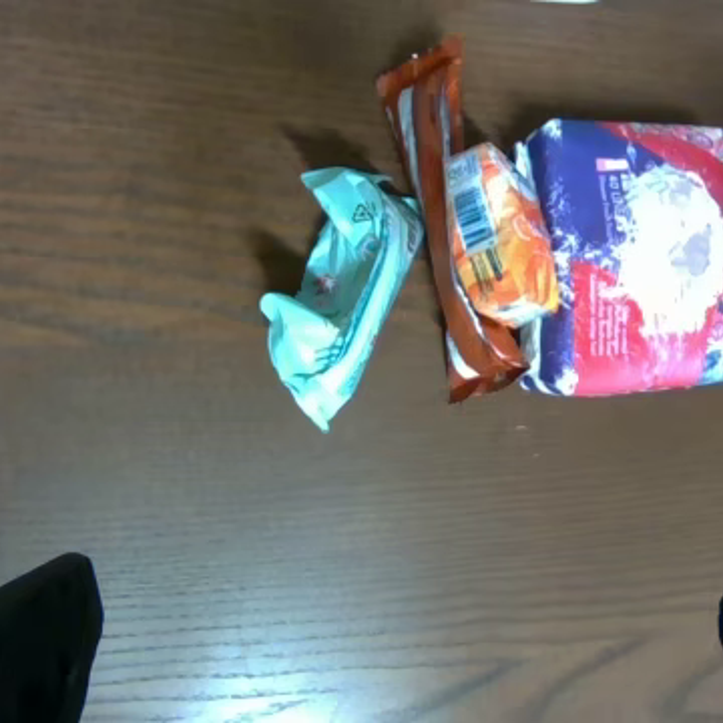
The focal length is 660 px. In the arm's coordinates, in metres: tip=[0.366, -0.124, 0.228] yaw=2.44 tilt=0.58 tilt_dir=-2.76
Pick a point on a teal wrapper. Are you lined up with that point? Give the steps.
Teal wrapper: pixel (324, 322)
Going straight down, the gripper lands at: (263, 454)
Error right in the picture ≈ 0.020 m
Error up in the picture ≈ 0.060 m
Picture right, in the arm's axes = (cos(yaw), sin(yaw)) = (cos(2.44), sin(2.44)) = (-0.764, 0.645)
Picture up, in the arm's axes = (-sin(yaw), cos(yaw)) = (-0.645, -0.764)
Move = error right · picture right + error up · picture up = 0.020 · (-0.764, 0.645) + 0.060 · (-0.645, -0.764) = (-0.054, -0.033) m
New position = tip + move = (0.366, -0.124) + (-0.054, -0.033) = (0.312, -0.157) m
Distance to move = √((-0.054)² + (-0.033)²) = 0.063 m
Lined up (within 0.02 m)? 0.063 ≥ 0.02, so no
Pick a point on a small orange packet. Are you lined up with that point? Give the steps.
Small orange packet: pixel (503, 258)
Going straight down, the gripper lands at: (263, 454)
Error right in the picture ≈ 0.092 m
Error up in the picture ≈ 0.088 m
Picture right, in the arm's axes = (cos(yaw), sin(yaw)) = (cos(2.44), sin(2.44)) = (-0.764, 0.645)
Picture up, in the arm's axes = (-sin(yaw), cos(yaw)) = (-0.645, -0.764)
Move = error right · picture right + error up · picture up = 0.092 · (-0.764, 0.645) + 0.088 · (-0.645, -0.764) = (-0.127, -0.008) m
New position = tip + move = (0.366, -0.124) + (-0.127, -0.008) = (0.239, -0.132) m
Distance to move = √((-0.127)² + (-0.008)²) = 0.127 m
Lined up (within 0.02 m)? 0.127 ≥ 0.02, so no
